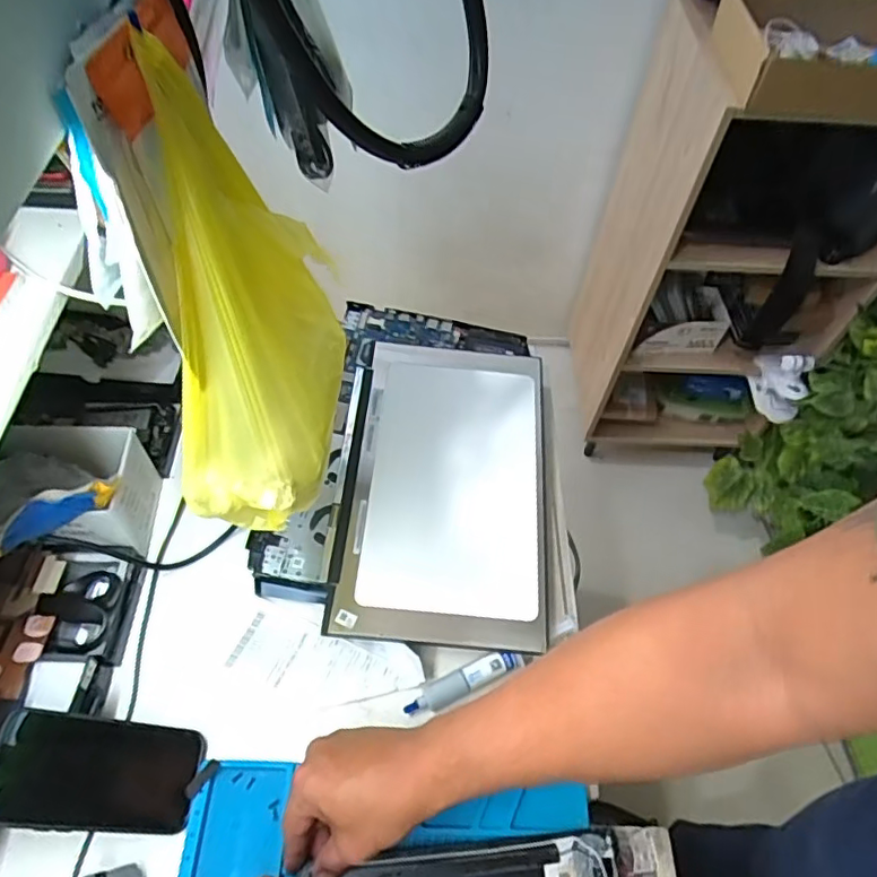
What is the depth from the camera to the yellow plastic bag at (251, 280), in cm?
37.4
